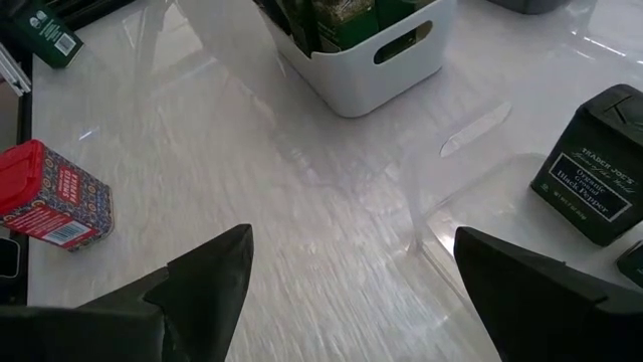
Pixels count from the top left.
Quick one: the red lid relative to the gripper fingertips, in inches, axes x right, y down, z forward? Answer: (-10.0, -1.5, 5.9)
